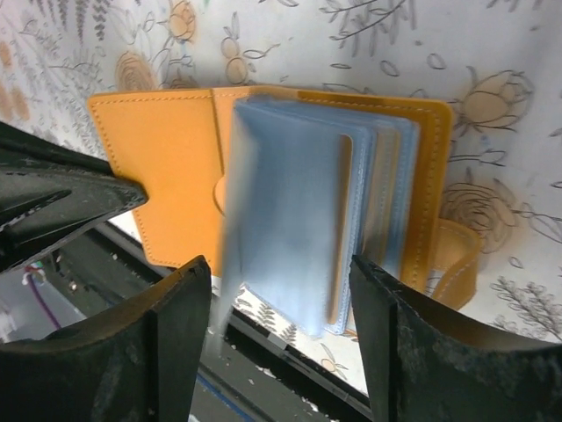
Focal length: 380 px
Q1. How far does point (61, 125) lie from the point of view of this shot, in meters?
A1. 0.290 m

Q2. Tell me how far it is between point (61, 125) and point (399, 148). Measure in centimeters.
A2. 27.0 cm

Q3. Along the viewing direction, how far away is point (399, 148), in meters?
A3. 0.123 m

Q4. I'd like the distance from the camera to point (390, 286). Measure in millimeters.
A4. 106 mm

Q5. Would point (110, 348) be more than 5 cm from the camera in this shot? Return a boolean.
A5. true

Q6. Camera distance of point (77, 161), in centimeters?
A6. 18.4 cm

